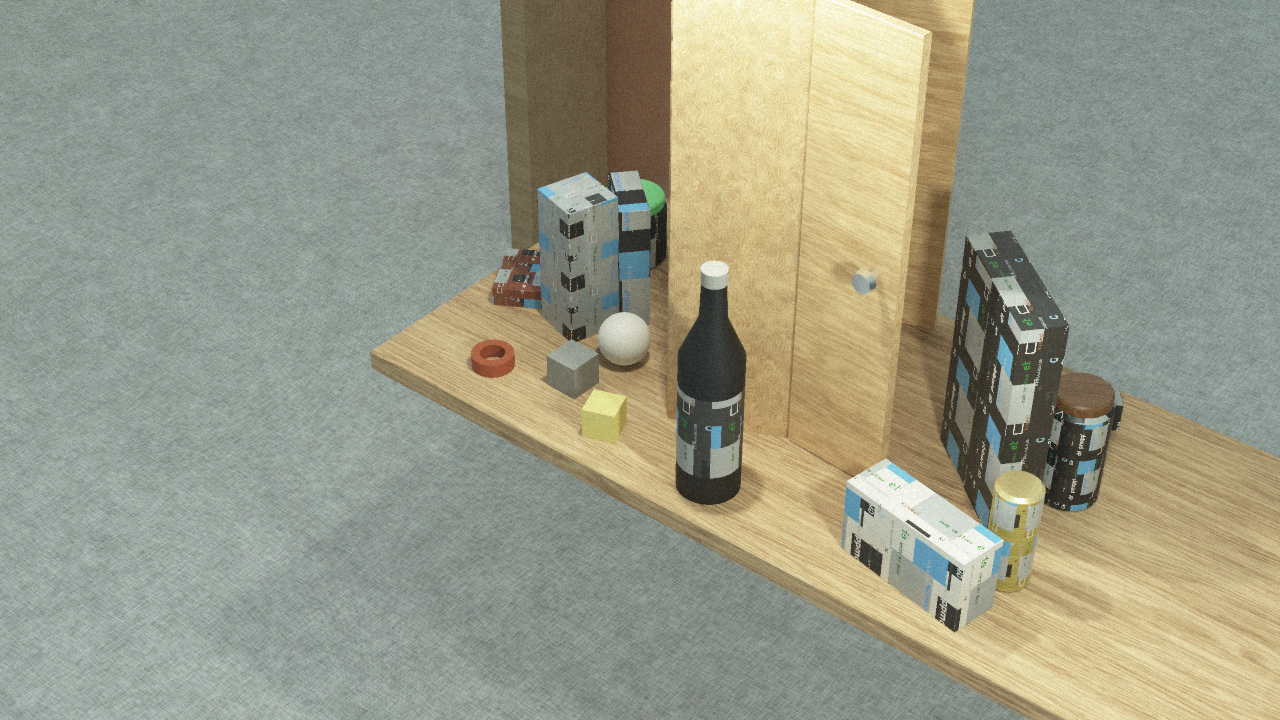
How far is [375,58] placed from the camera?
4.56 m

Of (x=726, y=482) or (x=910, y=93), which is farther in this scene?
(x=726, y=482)

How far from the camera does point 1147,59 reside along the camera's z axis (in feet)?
14.97

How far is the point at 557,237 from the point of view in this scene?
7.575 feet

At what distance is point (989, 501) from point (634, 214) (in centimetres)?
57.3

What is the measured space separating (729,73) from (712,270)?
0.21 meters

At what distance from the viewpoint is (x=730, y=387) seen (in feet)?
6.68

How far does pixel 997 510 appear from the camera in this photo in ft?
6.44

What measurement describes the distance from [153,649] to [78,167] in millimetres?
1554

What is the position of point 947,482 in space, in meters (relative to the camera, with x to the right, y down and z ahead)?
(0.358, 0.142, 2.164)

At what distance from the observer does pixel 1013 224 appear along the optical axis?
3966mm

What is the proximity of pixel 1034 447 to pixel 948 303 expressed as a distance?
1.75m

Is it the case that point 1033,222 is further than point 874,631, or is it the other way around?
point 1033,222

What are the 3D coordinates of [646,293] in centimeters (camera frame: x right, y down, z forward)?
(0.8, -8.5, 238.3)

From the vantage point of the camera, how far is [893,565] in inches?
79.08

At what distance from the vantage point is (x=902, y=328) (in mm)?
2408

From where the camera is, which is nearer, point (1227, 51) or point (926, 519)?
point (926, 519)
